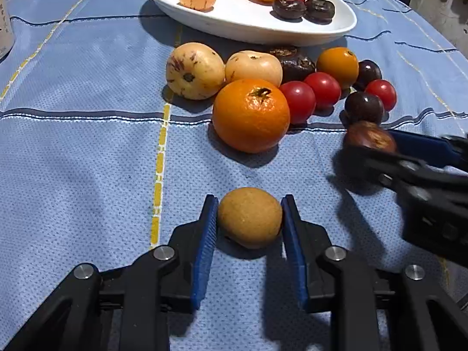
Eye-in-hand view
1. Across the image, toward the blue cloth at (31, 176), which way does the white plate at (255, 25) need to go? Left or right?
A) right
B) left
B) left
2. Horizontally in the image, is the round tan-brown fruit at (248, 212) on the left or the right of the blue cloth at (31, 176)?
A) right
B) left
A) right
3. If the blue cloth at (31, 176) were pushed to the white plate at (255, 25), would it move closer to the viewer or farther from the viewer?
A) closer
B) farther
B) farther
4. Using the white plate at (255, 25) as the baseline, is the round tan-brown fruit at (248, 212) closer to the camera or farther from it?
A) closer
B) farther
A) closer
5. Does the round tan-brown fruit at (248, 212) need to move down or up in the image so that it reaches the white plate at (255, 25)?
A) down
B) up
B) up
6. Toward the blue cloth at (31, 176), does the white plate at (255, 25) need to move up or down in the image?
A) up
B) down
B) down
